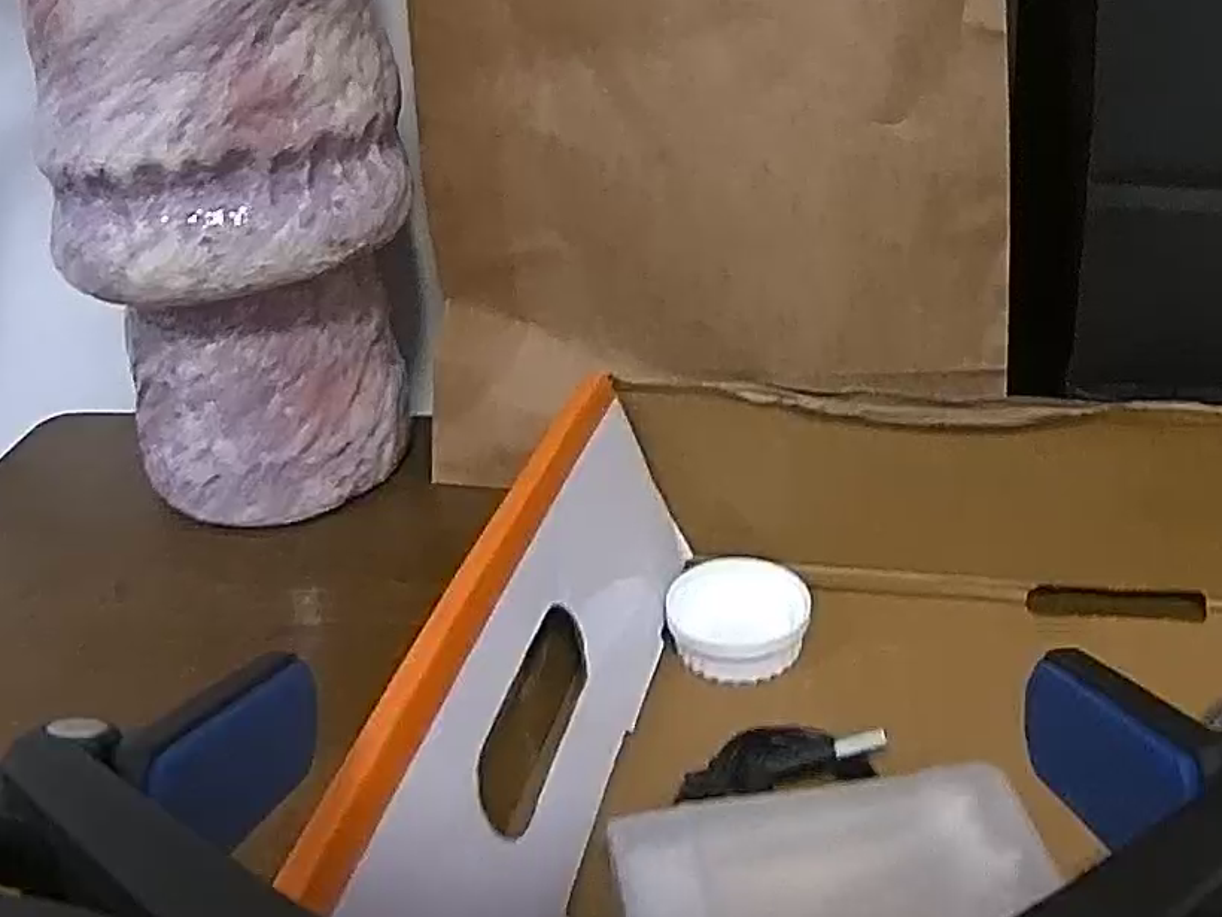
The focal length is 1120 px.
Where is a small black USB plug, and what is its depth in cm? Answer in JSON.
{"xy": [786, 756], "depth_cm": 26.2}
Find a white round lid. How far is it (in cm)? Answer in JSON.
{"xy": [736, 618], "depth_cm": 30.9}
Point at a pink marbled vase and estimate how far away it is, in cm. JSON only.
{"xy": [219, 182], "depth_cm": 32.2}
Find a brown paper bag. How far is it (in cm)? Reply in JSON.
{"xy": [704, 63], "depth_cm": 34.7}
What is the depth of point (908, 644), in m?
0.318
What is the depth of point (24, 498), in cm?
41.1
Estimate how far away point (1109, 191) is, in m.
0.304
